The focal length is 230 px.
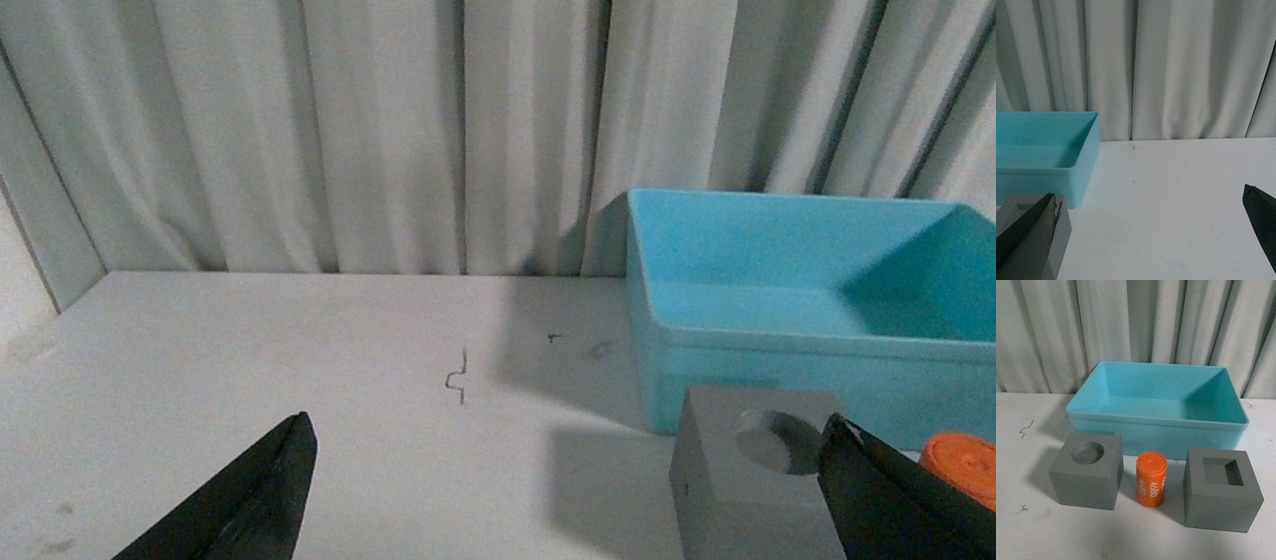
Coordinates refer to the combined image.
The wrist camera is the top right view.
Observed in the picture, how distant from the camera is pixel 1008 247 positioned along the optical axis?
66mm

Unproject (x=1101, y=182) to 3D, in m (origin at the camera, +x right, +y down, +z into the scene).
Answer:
(-0.075, 0.092, 0.494)

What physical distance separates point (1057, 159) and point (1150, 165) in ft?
0.74

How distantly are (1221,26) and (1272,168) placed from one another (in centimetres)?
33.6

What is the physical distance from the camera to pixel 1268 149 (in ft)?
2.00

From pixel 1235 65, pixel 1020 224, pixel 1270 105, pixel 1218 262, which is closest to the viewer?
pixel 1020 224

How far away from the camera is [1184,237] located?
15.09 inches

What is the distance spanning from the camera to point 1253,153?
595 millimetres

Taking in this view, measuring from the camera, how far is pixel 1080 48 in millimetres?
510

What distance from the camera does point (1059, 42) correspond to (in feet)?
1.61

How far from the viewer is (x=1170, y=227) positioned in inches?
15.78

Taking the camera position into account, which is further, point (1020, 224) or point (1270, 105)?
point (1270, 105)

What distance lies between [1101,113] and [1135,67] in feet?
0.48

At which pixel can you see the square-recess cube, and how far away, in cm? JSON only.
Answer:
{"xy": [1059, 240], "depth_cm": 33.4}

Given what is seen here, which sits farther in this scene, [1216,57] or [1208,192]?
[1216,57]

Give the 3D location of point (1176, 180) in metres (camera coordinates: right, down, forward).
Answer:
(0.086, 0.088, 0.502)

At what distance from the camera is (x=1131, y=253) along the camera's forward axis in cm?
35.5

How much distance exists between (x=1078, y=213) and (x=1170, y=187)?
0.19 meters
